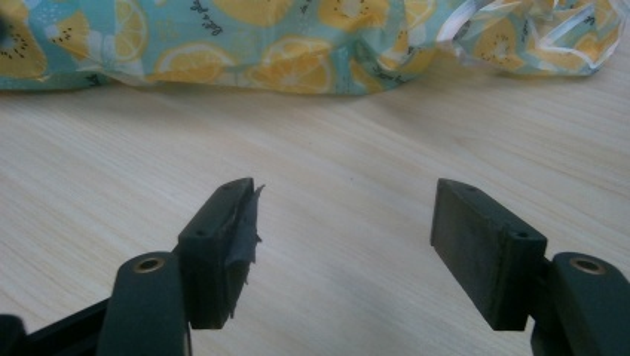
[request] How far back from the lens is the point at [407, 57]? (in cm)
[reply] Around 19.8 cm.
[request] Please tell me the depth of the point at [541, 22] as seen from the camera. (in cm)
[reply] Depth: 23.1 cm.
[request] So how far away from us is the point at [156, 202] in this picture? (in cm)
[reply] It's 15.9 cm away.
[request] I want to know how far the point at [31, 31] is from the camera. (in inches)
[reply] Looks like 7.5 in.
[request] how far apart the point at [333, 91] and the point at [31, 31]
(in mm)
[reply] It's about 184 mm.
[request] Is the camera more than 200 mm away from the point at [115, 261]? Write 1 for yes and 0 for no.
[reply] 0
